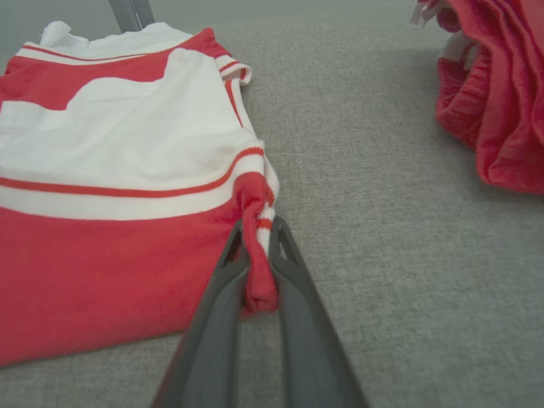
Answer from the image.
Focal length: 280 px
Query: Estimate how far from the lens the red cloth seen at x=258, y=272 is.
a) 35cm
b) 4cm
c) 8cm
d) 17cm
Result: c
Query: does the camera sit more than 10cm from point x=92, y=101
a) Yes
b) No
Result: a
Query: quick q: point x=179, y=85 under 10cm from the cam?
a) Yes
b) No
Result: b
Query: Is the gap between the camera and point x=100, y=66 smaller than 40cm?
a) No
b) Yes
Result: b
